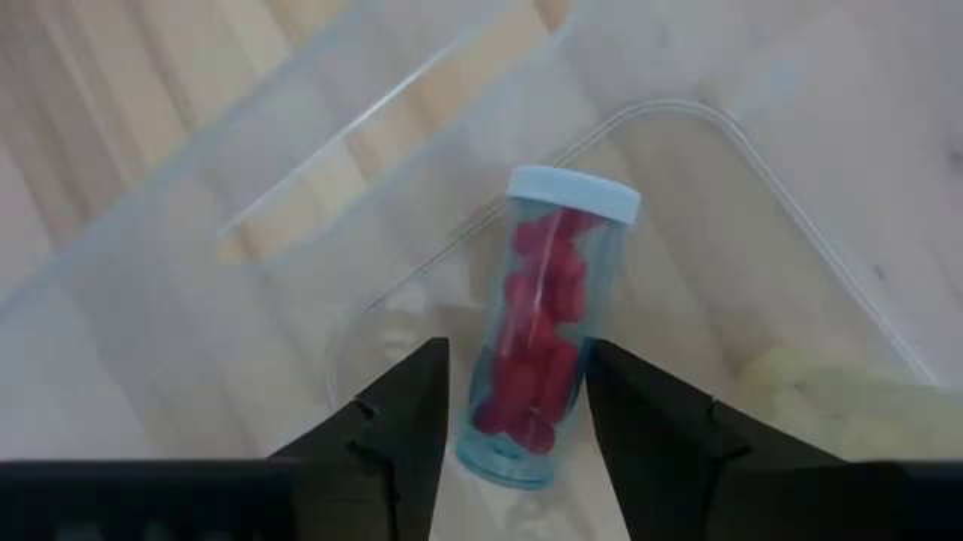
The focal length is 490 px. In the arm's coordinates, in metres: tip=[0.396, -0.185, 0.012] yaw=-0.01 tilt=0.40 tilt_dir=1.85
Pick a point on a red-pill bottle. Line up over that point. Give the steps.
Red-pill bottle: pixel (543, 325)
Where the gripper would land: (525, 356)
Error right in the picture ≈ 0.005 m
Error up in the picture ≈ 0.007 m
Picture right, in the arm's axes = (cos(yaw), sin(yaw)) = (cos(-0.01), sin(-0.01)) = (1.000, -0.010)
Picture up, in the arm's axes = (-sin(yaw), cos(yaw)) = (0.010, 1.000)
Move = error right × picture right + error up × picture up = 0.005 × (1.000, -0.010) + 0.007 × (0.010, 1.000) = (0.005, 0.007) m
Goal = tip + move = (0.396, -0.185) + (0.005, 0.007) = (0.401, -0.178) m
Length of the move = √(0.005² + 0.007²) = 0.009 m
Lined up already (within 0.02 m)? 0.009 < 0.02, so yes
